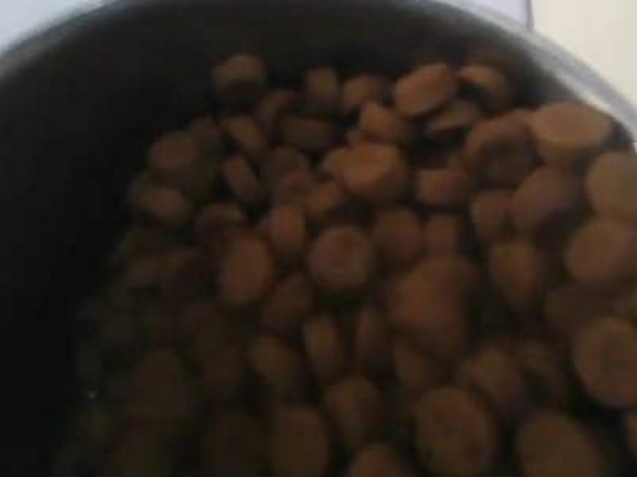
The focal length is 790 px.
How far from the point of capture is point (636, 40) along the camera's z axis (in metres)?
0.373

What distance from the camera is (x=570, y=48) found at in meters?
0.426

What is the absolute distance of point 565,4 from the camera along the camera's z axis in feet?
1.372

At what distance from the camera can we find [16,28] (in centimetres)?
34.2
